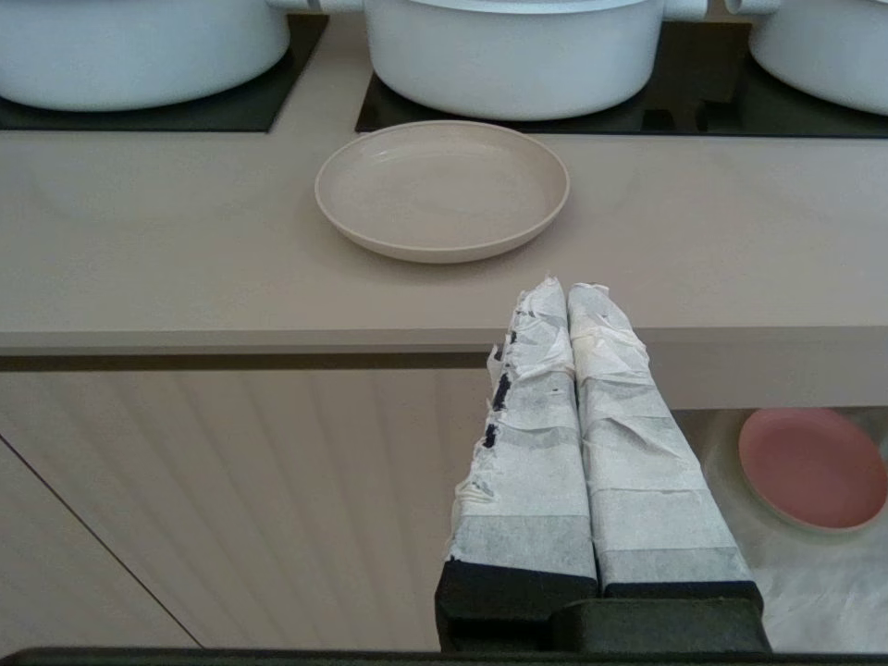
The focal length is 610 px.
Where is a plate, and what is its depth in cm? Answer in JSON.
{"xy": [440, 189], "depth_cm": 50.8}
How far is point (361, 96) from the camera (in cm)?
63.4
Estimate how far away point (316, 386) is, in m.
0.420
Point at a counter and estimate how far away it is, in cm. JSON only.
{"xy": [154, 241], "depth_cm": 45.0}
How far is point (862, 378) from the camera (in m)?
0.447
